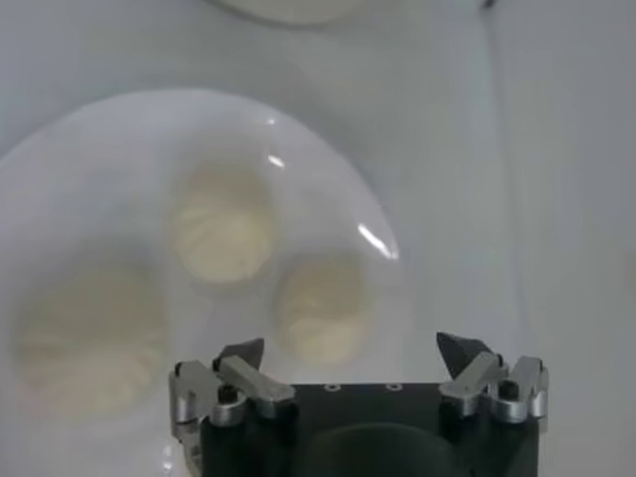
Give me the direct distance from the baozi near (324, 307) to point (501, 419).
A: 13.4 centimeters
B: 21.0 centimeters
B
Guess how far the baozi near (324, 307) is from the lens.
A: 70.1 centimeters
B: 141.4 centimeters
C: 17.2 centimeters
D: 34.8 centimeters
D
What's the camera's distance to point (47, 237)?
A: 13.9 centimeters
B: 24.7 centimeters
B
Tell me how far into the scene point (334, 82) sits, measured from the camera.
A: 40.7 centimeters
B: 19.6 centimeters
A
